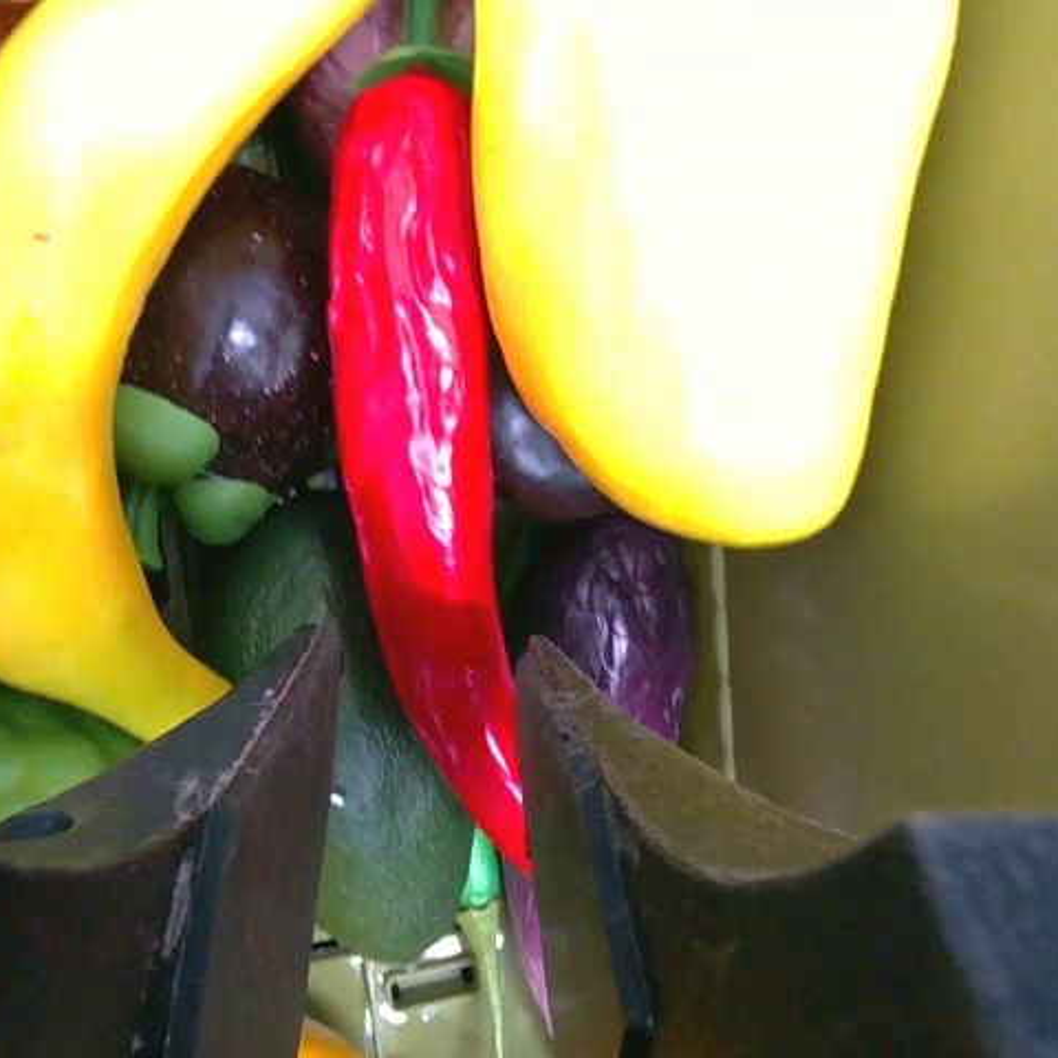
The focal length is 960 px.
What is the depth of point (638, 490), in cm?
14.2
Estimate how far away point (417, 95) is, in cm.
13.6
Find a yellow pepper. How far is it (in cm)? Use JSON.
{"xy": [702, 133], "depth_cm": 11.6}
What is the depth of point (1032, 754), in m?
0.132
